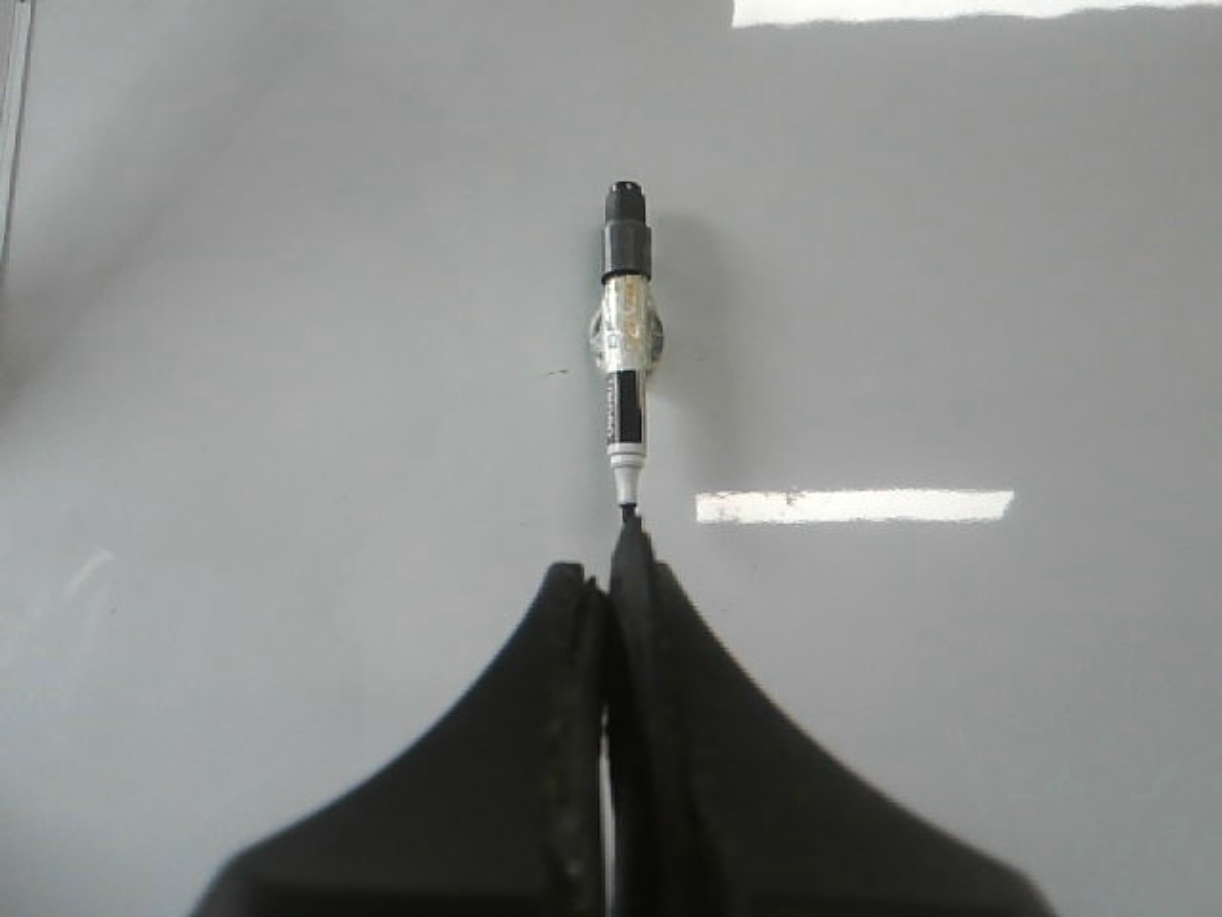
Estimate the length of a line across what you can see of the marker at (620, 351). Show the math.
Physical size ≈ 2.7 cm
Endpoints: (592, 351), (659, 351)
Apparent size = 659 - 592 = 67 px
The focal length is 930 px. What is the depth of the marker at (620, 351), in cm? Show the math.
Depth = focal length * physical size / apparent size = 930 * 2.7 / 67 = 37.5 cm
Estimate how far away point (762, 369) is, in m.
0.379
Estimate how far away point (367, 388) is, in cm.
38.0
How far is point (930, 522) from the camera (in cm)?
36.7
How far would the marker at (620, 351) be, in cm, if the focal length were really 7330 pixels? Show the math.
Depth = focal length * physical size / apparent size = 7330 * 2.7 / 67 = 295.4 cm
